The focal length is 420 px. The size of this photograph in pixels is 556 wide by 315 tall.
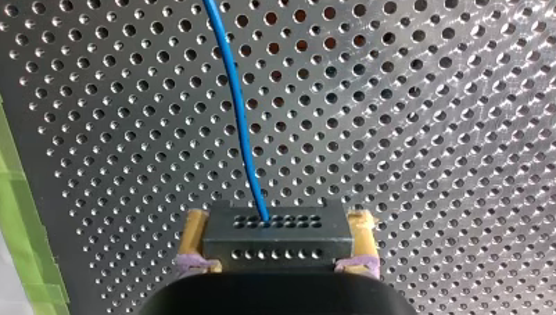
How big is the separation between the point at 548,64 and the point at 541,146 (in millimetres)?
64

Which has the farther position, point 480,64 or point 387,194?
point 387,194

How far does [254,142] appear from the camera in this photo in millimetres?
328

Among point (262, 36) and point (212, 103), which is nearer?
point (262, 36)

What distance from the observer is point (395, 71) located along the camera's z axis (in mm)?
298

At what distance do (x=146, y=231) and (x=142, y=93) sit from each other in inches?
5.10

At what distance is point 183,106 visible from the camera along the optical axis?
31.5 cm

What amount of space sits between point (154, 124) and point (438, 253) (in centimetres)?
26.8

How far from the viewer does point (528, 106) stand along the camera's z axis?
306 millimetres

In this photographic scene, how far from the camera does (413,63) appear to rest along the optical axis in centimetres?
30.1

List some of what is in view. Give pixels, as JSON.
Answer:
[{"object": "blue cable", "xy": [239, 106]}, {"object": "connector", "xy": [276, 233]}]

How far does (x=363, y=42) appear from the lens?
0.293 meters

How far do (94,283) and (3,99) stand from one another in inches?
7.48

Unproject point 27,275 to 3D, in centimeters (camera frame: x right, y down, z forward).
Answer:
(-24.3, 11.4, 40.1)

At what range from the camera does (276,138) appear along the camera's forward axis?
1.069 feet

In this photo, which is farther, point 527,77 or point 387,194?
point 387,194

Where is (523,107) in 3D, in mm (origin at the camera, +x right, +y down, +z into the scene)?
(180, -37, 311)

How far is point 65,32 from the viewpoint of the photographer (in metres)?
0.294
